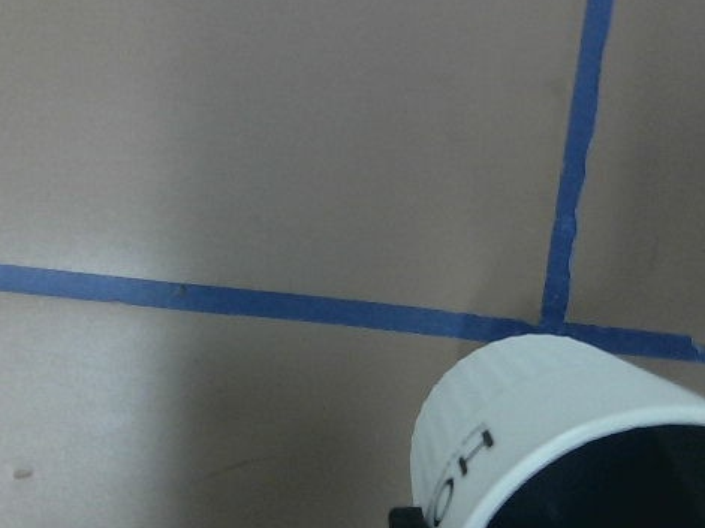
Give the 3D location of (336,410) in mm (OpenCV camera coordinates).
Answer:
(-6, 55, 259)

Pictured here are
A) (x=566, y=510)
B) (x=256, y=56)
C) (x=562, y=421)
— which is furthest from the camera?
(x=256, y=56)

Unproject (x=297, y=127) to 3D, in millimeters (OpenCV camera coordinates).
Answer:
(-20, -49, 256)

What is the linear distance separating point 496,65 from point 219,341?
144mm

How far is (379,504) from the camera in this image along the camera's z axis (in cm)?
26.0

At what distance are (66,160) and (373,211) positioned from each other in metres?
0.112

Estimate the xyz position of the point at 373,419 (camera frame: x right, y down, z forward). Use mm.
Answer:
(8, 59, 259)

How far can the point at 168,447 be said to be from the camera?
0.259 metres

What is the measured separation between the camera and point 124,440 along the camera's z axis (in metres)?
0.259

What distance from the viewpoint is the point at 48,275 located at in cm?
25.7

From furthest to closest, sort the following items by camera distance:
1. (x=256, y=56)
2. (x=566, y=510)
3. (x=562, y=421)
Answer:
(x=256, y=56)
(x=566, y=510)
(x=562, y=421)

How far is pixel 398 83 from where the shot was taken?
256 mm

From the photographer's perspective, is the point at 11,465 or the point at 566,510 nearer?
the point at 566,510

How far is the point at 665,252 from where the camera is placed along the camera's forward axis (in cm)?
25.8

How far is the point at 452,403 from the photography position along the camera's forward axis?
178mm

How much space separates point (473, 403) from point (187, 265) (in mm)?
134

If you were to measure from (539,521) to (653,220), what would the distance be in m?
0.120

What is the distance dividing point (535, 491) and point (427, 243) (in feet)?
0.313

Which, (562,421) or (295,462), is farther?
(295,462)

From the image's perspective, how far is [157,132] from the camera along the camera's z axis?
256 millimetres

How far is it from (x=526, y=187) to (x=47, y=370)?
0.621 ft

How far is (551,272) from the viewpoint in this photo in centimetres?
25.8
